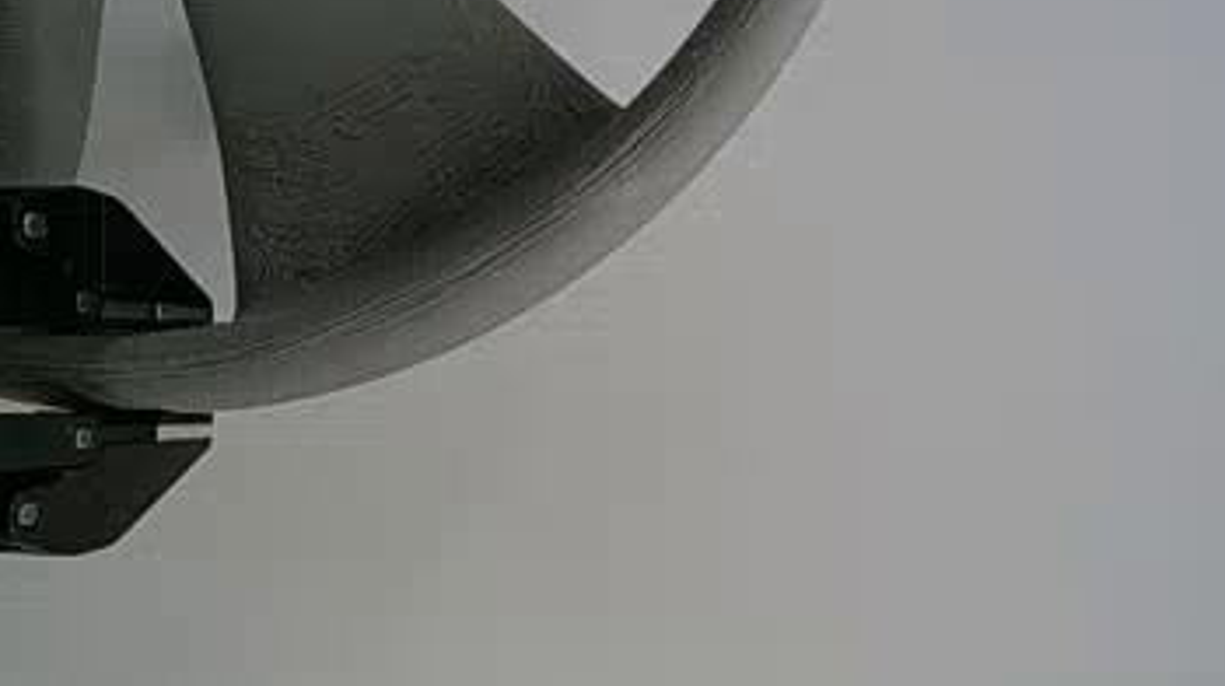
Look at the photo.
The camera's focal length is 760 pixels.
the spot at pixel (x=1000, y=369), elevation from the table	0.0 cm
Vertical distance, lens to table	29.2 cm
